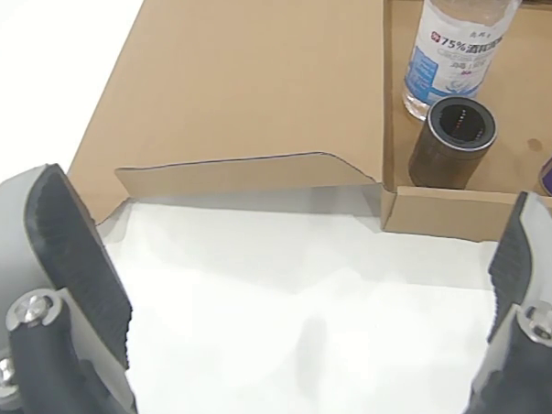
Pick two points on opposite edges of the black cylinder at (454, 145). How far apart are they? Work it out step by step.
Physical span: about 4.5 cm
Endpoints: (420, 133), (481, 156)
Span in the image = sqrt((481 - 420)^2 + (156 - 133)^2) = 65 px
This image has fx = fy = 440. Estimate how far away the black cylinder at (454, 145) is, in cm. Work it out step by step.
Distance = focal length * physical span / span in the image = 440 * 4.5 / 65 = 30.5 cm
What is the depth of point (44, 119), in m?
0.420
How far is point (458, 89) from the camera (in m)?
0.352
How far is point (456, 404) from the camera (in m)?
0.287
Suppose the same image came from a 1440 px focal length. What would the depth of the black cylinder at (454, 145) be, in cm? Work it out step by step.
Distance = focal length * physical span / span in the image = 1440 * 4.5 / 65 = 99.7 cm
